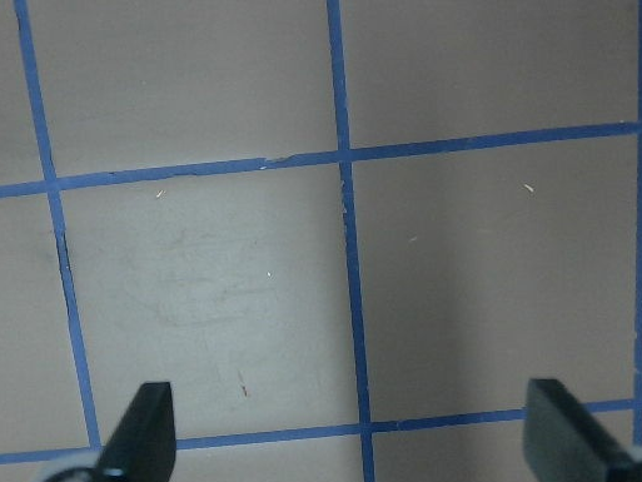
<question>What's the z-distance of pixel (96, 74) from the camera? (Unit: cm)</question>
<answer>46.0 centimeters</answer>
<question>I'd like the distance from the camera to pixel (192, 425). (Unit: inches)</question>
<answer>20.3 inches</answer>
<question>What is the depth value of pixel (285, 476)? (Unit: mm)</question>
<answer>525 millimeters</answer>
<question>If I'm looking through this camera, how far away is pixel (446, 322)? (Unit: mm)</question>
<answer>502 millimeters</answer>
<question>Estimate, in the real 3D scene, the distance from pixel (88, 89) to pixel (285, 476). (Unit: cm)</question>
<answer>37.2 centimeters</answer>
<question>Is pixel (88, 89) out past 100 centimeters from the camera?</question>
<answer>nope</answer>
